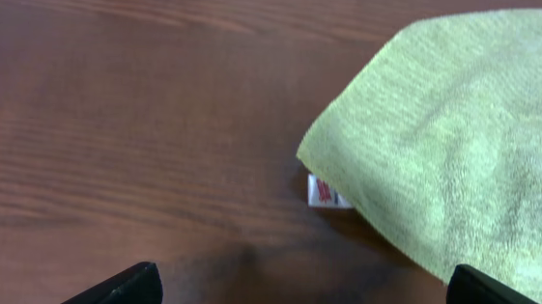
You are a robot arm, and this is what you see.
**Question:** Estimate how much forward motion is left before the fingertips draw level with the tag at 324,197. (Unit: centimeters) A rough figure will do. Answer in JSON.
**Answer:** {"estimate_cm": 10}

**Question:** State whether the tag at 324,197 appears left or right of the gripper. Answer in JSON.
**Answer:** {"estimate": "right"}

